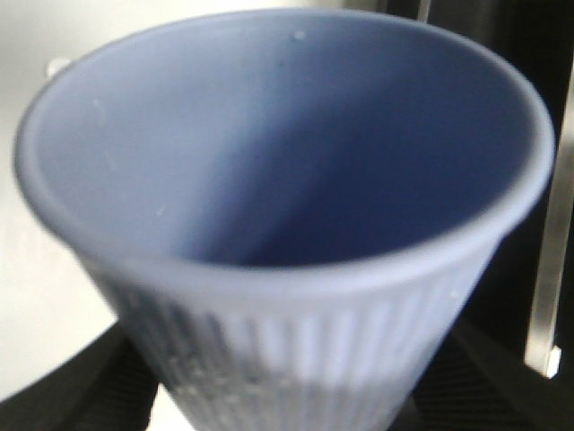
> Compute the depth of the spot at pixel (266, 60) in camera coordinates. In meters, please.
0.103
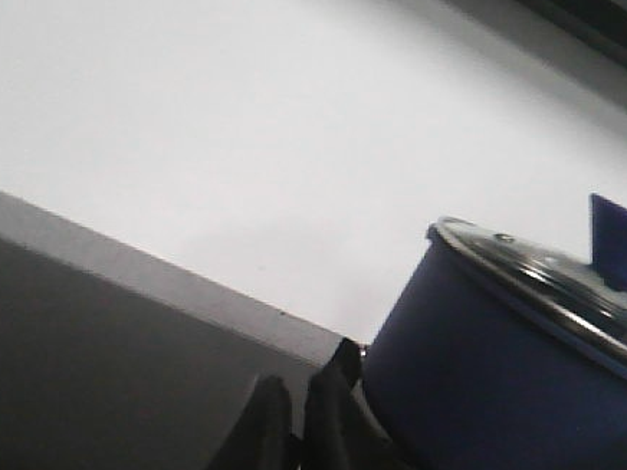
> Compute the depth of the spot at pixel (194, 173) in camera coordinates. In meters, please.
0.549
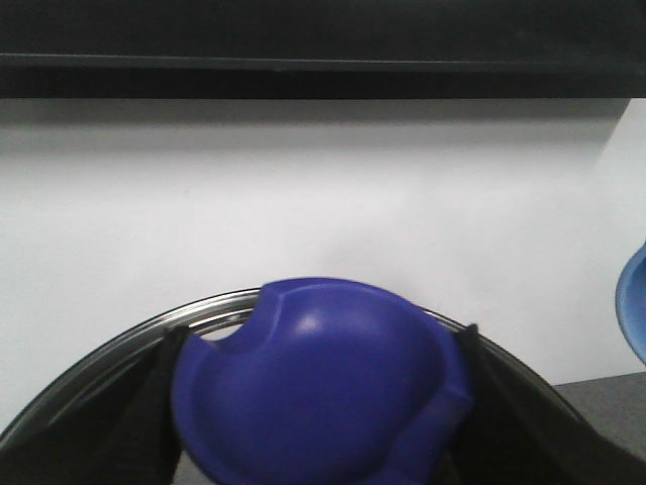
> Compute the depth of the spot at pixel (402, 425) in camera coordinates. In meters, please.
0.098
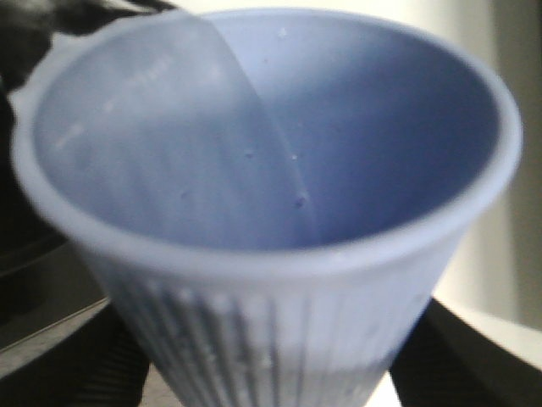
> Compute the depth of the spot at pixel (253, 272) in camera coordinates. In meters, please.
0.048
